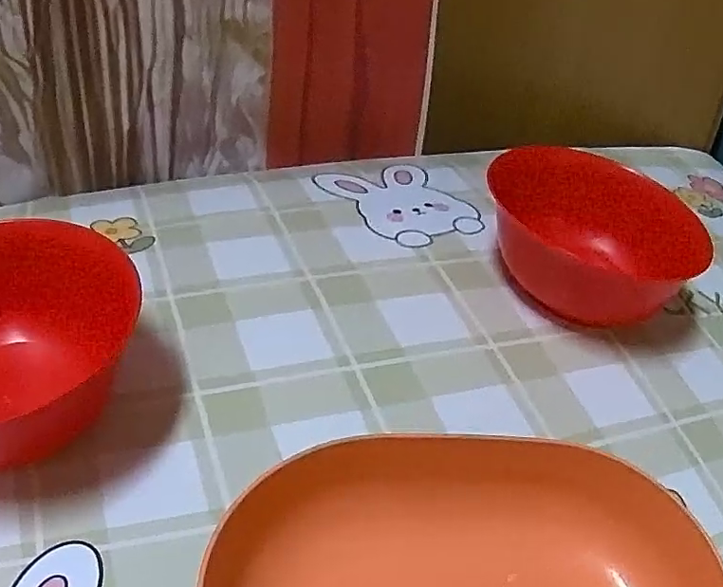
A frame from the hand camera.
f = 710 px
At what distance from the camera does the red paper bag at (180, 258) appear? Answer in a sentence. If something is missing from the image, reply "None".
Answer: None
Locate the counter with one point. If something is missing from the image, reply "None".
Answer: (444, 365)
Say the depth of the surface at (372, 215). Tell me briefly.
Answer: Looks like 0.382 m.
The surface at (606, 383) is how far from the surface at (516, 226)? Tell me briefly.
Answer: Close to 0.081 m.
